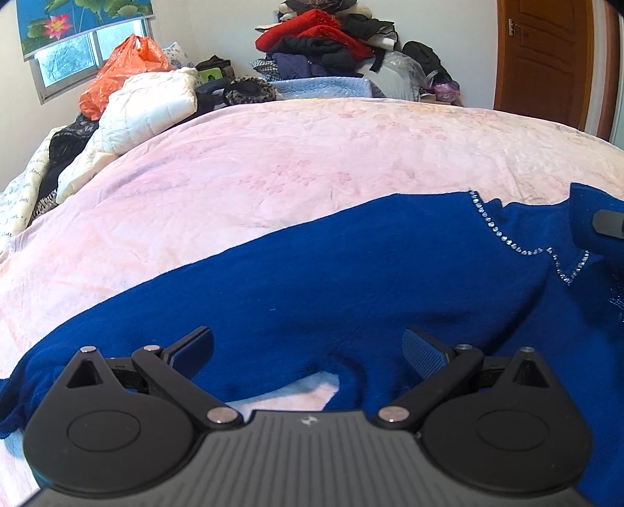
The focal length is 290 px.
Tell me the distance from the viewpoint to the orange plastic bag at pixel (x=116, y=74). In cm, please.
approx. 69.1 cm
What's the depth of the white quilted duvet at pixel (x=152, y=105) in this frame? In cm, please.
approx. 59.8 cm
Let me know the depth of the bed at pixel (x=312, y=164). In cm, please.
approx. 37.2 cm
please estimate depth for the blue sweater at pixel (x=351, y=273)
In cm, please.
approx. 22.2 cm
